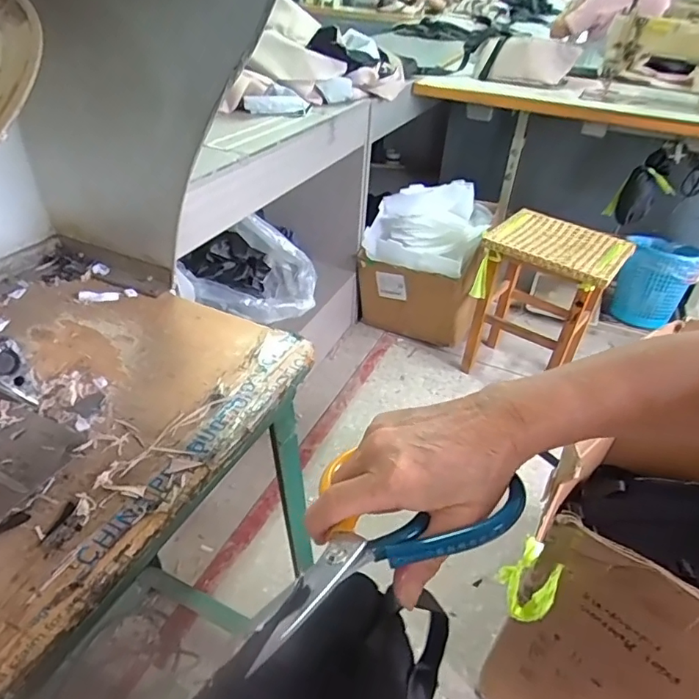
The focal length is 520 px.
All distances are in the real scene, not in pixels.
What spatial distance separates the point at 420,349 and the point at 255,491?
816mm

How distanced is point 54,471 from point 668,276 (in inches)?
79.64

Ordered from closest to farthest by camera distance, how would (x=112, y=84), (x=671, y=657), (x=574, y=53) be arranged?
1. (x=112, y=84)
2. (x=671, y=657)
3. (x=574, y=53)

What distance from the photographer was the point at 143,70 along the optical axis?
43.1cm

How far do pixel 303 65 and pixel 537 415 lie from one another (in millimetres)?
1273

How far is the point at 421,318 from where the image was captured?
5.887ft

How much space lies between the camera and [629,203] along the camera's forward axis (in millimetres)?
1750

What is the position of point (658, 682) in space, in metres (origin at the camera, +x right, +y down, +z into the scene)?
(0.358, 0.386, 0.603)

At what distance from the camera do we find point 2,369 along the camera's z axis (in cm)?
27.4

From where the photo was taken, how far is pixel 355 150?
154.8 centimetres

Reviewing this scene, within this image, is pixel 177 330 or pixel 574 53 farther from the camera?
pixel 574 53

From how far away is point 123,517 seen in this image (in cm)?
33.9

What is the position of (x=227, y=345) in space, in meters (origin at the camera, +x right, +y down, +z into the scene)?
(-0.116, -0.004, 0.495)

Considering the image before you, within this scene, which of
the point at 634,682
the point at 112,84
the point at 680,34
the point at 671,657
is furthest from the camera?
the point at 680,34

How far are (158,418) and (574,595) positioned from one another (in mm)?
552

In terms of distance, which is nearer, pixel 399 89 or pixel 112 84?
pixel 112 84

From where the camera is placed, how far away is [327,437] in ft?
4.901

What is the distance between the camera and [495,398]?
31.1cm

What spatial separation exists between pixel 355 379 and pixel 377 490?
143.9cm

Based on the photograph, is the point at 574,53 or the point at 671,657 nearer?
the point at 671,657

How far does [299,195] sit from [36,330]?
1248 mm

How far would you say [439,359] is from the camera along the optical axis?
1.828 metres

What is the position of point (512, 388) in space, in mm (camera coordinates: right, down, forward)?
(98, 23, 313)
